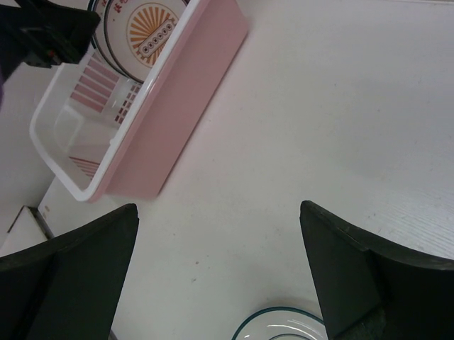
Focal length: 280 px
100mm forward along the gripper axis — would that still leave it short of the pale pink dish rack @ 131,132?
Yes.
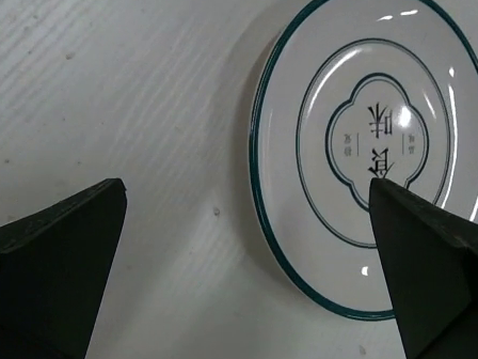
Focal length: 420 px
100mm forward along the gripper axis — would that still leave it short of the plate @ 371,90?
No.
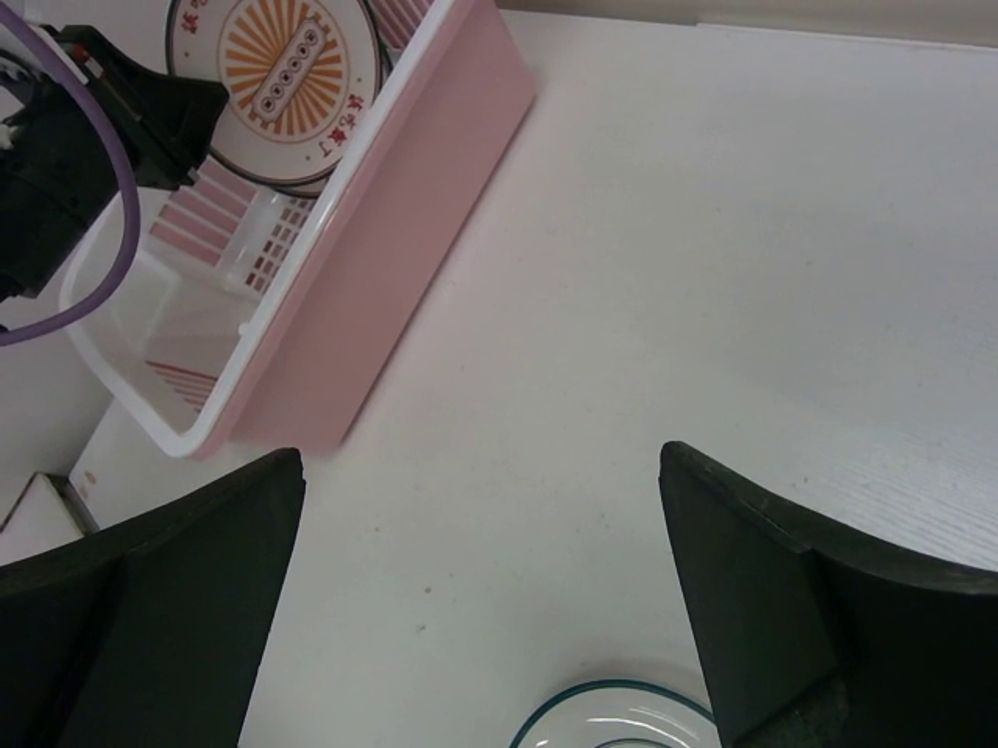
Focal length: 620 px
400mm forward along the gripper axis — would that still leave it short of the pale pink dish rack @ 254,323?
No.
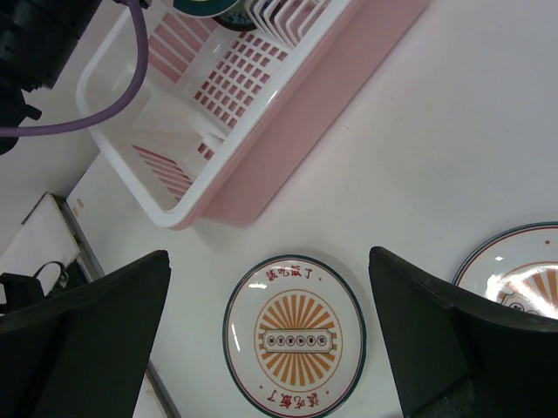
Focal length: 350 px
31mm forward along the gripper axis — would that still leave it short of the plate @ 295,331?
Yes.
